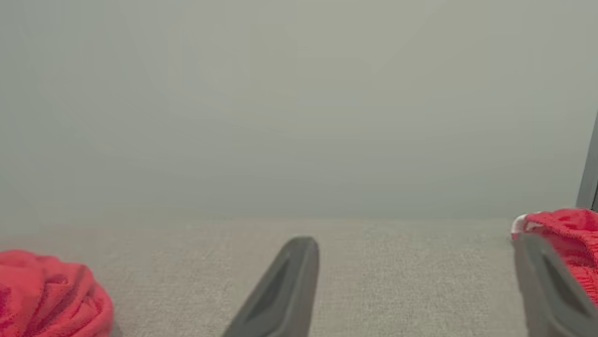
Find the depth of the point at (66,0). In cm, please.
Approximately 62.3 cm.
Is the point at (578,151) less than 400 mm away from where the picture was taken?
no
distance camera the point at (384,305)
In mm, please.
That's 307 mm.
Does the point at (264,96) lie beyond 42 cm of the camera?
yes
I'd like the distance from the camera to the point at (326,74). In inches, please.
Roughly 24.7 in from the viewpoint.
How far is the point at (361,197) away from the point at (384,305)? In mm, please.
Roughly 390 mm.
